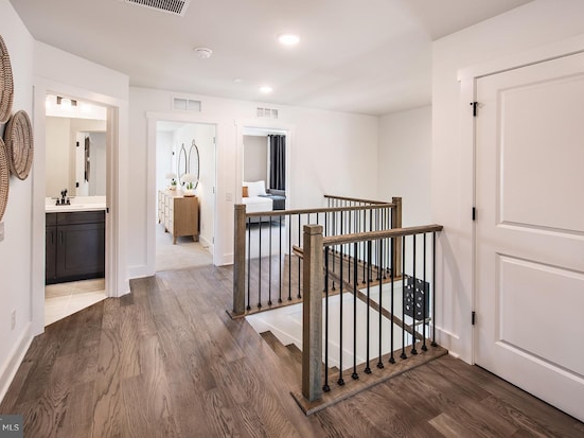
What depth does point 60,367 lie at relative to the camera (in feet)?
7.33

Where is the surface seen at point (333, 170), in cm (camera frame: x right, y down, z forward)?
(71, -84, 558)

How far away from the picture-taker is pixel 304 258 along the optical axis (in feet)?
6.38

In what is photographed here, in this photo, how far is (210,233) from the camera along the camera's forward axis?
587 cm

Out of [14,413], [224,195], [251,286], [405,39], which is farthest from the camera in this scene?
[224,195]

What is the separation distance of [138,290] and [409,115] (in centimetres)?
482

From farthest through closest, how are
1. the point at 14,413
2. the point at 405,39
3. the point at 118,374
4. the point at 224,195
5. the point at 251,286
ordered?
the point at 224,195 → the point at 251,286 → the point at 405,39 → the point at 118,374 → the point at 14,413

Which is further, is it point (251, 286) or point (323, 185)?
point (323, 185)

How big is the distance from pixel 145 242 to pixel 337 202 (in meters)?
3.02

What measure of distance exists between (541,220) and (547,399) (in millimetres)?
1077

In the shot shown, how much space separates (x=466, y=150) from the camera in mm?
2358

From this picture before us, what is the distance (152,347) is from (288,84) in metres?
3.17

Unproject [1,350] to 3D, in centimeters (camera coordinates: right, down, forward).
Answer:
(-179, 81, 200)

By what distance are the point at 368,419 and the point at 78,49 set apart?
3636 mm

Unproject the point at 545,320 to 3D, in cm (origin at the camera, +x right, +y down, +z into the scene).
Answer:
(154, 62, 198)

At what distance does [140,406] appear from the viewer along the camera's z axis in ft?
6.07

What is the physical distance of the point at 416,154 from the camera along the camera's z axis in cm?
532

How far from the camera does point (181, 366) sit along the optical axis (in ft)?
7.39

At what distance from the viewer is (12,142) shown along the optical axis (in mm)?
2077

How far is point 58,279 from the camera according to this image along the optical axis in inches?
155

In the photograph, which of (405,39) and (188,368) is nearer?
(188,368)

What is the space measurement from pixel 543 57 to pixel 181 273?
4259mm

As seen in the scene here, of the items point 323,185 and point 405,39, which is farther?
point 323,185
